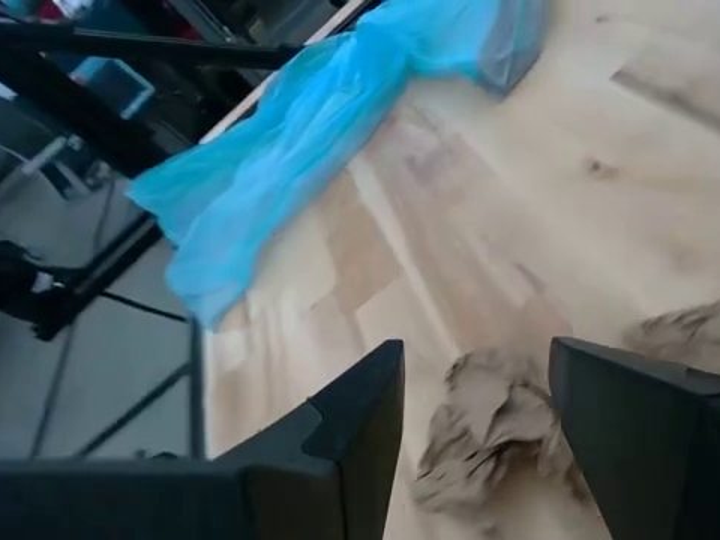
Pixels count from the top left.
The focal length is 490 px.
**How big is the sideways gap from the hand to the brown wad seen at x=497, y=428, and which way, in millimeters?**
right: 15 mm

**What's the remaining forward stroke to the brown wad seen at x=497, y=428?
(A) 40 mm
(B) 64 mm
(C) 16 mm
(D) 25 mm**
(B)

**From the gripper's perspective, how far above or below its aim is the brown wad seen at x=497, y=428?
(A) up: 71 mm
(B) down: 71 mm**
(B)

